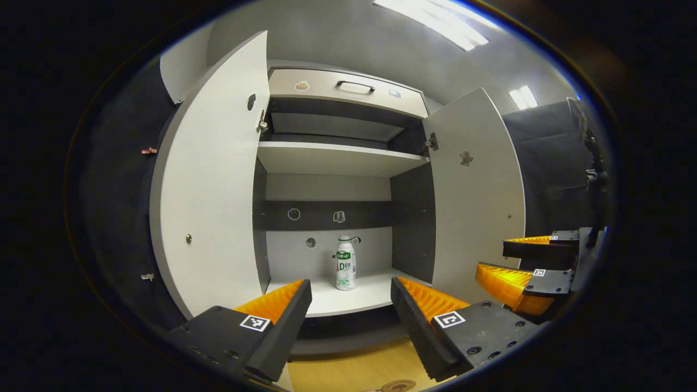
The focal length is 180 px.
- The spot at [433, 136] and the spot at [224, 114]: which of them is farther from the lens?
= spot at [433, 136]
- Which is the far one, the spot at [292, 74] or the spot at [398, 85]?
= spot at [398, 85]
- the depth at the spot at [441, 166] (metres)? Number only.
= 0.448
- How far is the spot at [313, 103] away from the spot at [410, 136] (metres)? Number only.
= 0.373
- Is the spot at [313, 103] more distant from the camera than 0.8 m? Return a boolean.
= False
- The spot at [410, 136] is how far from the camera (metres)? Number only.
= 0.586
